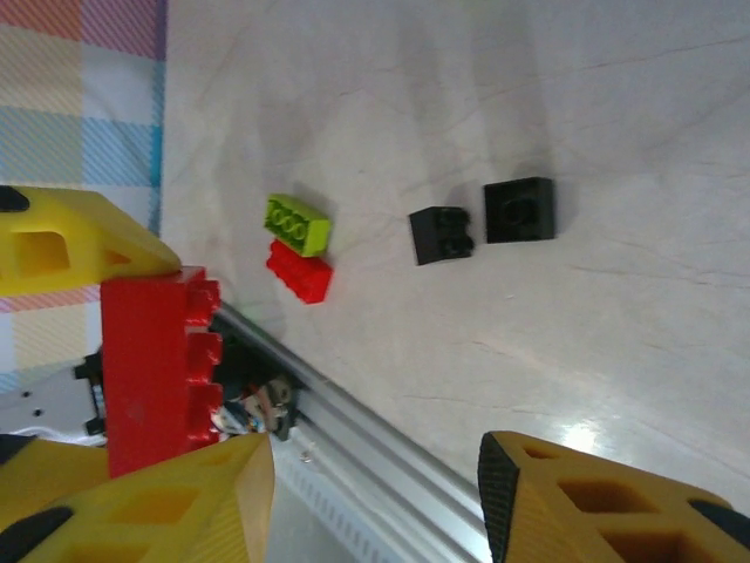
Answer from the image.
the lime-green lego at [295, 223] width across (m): 0.037
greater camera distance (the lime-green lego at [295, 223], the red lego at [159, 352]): lime-green lego
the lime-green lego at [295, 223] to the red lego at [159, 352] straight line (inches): 10.6
